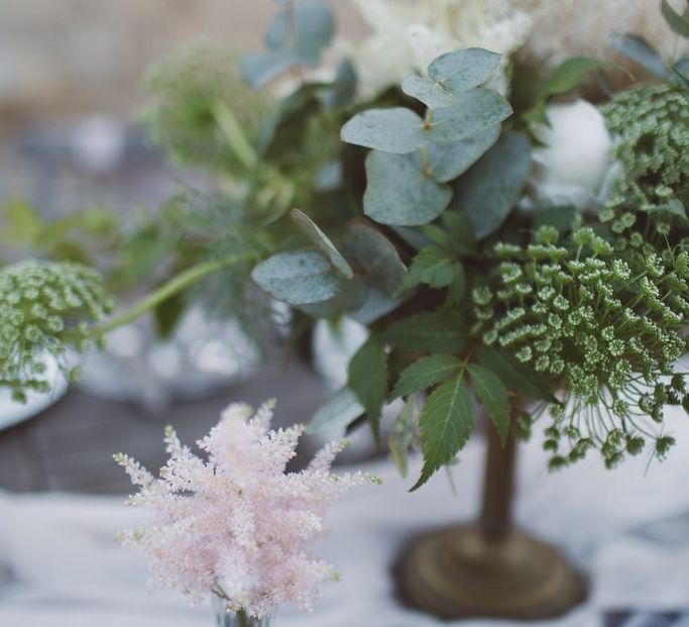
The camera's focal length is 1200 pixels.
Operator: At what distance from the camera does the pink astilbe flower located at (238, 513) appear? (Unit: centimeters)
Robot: about 49.1 centimeters
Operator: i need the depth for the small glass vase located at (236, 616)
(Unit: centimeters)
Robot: about 53.2 centimeters
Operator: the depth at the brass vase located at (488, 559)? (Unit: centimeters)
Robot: about 70.4 centimeters
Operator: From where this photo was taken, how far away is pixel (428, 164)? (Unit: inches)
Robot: about 22.5 inches
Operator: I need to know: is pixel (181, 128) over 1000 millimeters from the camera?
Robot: no
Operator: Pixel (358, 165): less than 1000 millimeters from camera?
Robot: yes
